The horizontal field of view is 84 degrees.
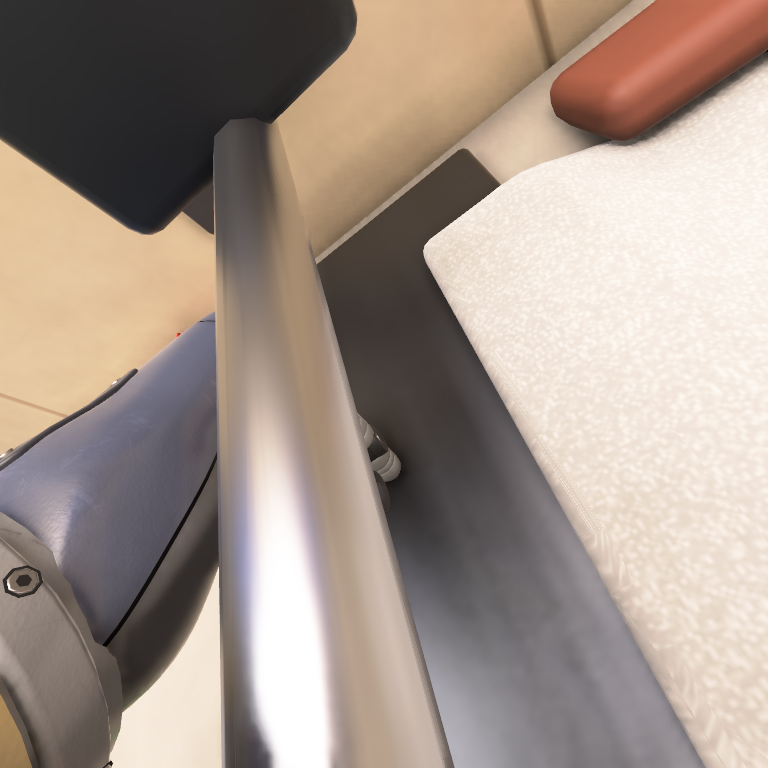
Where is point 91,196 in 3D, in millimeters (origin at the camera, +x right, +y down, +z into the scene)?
(-81, -52, 117)

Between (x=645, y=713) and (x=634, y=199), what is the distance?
0.614 ft

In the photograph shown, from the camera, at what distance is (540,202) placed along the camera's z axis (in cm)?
19.8

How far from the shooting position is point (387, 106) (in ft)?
0.910

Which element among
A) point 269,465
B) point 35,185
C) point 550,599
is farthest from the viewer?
point 35,185

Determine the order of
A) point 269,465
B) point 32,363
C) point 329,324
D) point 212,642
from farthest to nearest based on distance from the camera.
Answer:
point 32,363 → point 212,642 → point 329,324 → point 269,465

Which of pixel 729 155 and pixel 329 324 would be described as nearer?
pixel 329 324

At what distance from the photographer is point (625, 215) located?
0.177 m

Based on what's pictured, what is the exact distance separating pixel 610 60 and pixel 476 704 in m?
0.292

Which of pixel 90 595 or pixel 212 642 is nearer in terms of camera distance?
pixel 90 595

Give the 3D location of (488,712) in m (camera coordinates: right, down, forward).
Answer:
(0.035, 0.109, 0.140)

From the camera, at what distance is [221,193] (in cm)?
9.1

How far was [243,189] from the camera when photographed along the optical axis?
8.7 cm

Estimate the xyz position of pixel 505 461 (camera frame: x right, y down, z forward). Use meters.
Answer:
(0.050, 0.032, 0.173)

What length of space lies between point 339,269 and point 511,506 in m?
0.203

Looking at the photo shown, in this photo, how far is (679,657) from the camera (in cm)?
10.8

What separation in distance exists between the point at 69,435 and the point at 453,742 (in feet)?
0.500

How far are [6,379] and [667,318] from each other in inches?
18.49

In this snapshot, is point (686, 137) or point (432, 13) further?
point (432, 13)

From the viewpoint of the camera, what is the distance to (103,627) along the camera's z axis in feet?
0.198

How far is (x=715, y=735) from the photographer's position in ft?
0.326

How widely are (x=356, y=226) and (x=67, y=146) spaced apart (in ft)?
0.799

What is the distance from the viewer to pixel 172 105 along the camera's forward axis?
0.106 meters
